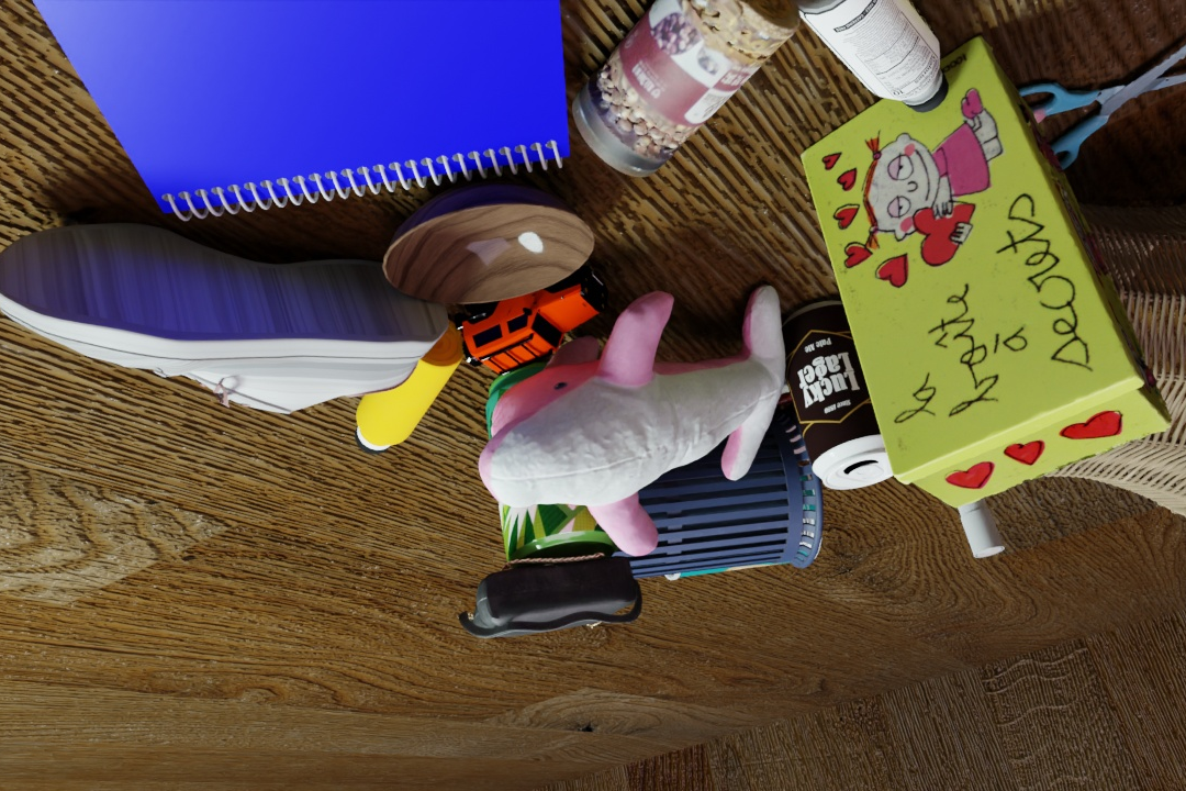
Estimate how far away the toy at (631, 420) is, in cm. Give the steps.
Edges: (512, 509), (776, 291)
Real size ~ 23.7 cm
Size in pixels = sqrt((776 - 512)**2 + (509 - 291)**2) = 342 px
Focal length ~ 1010 px
Distance = focal length * real size / size in pixels = 1010 * 23.7 / 342 = 70.0 cm
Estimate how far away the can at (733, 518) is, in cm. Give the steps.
Edges: (645, 505), (822, 505)
Real size ~ 17.6 cm
Size in pixels = 822 - 645 = 177 px
Distance = focal length * real size / size in pixels = 1010 * 17.6 / 177 = 100.4 cm
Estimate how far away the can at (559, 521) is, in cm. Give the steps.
Edges: (497, 376), (567, 561)
Real size ~ 14.7 cm
Size in pixels = sqrt((567 - 497)**2 + (561 - 376)**2) = 198 px
Distance = focal length * real size / size in pixels = 1010 * 14.7 / 198 = 75.0 cm
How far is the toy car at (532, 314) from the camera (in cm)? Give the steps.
Edges: (462, 347), (607, 298)
Real size ~ 9.9 cm
Size in pixels = sqrt((607 - 462)**2 + (347 - 298)**2) = 153 px
Distance = focal length * real size / size in pixels = 1010 * 9.9 / 153 = 65.4 cm
